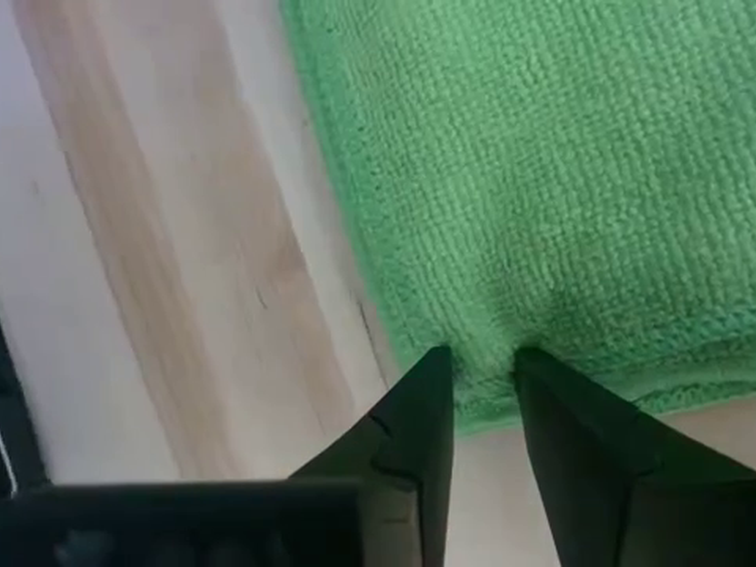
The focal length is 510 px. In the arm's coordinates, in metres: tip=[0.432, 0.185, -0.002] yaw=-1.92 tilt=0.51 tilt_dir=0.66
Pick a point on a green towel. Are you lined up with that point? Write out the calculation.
Green towel: pixel (659, 174)
Where the gripper would land: (501, 367)
Offset right in the picture ≈ 0.030 m
Offset up in the picture ≈ 0.041 m
Picture right, in the arm's axes = (cos(yaw), sin(yaw)) = (cos(-1.92), sin(-1.92)) = (-0.342, -0.940)
Picture up, in the arm's axes = (-sin(yaw), cos(yaw)) = (0.940, -0.342)
Move = offset right × picture right + offset up × picture up = 0.030 × (-0.342, -0.940) + 0.041 × (0.940, -0.342) = (0.028, -0.042) m
New position = tip + move = (0.432, 0.185) + (0.028, -0.042) = (0.460, 0.143) m
Distance to move = √(0.028² + (-0.042)²) = 0.050 m
Lined up (within 0.02 m)? 0.050 ≥ 0.02, so no
